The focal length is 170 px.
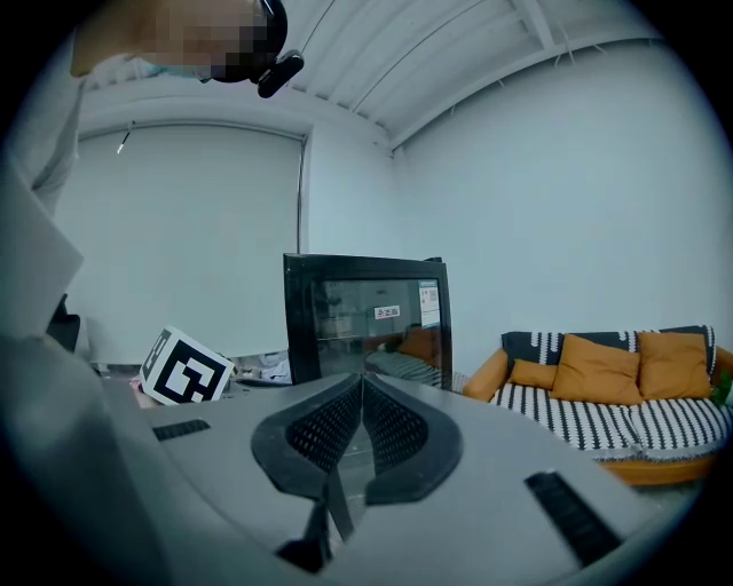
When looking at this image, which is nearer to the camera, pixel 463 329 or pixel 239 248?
pixel 239 248

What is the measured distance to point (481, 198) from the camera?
3.837 ft

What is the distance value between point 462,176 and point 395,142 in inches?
37.93

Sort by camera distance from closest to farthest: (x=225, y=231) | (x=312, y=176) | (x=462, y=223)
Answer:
(x=225, y=231) → (x=312, y=176) → (x=462, y=223)

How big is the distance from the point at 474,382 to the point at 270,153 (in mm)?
2229

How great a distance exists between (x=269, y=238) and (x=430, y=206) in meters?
1.466

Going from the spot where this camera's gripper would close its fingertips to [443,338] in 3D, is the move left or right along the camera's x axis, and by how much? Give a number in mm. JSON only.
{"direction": "right", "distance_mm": 201}

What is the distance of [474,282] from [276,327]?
1.589 metres

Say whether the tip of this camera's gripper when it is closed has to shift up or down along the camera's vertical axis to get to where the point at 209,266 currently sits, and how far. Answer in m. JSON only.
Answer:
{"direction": "up", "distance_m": 0.219}

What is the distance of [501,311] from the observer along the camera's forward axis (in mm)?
1120

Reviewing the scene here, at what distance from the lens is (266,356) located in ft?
3.965

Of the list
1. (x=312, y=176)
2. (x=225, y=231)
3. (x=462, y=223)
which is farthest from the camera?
(x=462, y=223)

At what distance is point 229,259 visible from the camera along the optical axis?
3.352ft

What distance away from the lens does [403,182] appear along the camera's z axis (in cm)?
173.7

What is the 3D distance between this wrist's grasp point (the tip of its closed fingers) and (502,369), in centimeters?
123.5

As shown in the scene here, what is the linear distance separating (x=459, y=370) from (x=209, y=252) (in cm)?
219.7

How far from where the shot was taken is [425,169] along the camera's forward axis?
1.543 m

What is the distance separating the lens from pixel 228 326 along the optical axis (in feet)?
3.248

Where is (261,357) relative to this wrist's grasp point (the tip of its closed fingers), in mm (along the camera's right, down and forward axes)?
(-863, 499, 1127)

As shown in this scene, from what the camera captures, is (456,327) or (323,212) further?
(456,327)

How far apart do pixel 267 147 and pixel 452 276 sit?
2.040 m

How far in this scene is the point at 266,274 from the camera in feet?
3.842

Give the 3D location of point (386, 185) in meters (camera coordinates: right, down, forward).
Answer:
(0.196, -1.114, 1.677)

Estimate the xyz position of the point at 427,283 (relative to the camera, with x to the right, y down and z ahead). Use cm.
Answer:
(14.6, -1.7, 41.0)

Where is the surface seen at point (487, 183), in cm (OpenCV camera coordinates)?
(97.0, -86.9, 111.2)

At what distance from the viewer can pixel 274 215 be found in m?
1.219

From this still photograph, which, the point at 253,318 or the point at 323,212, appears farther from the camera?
the point at 323,212
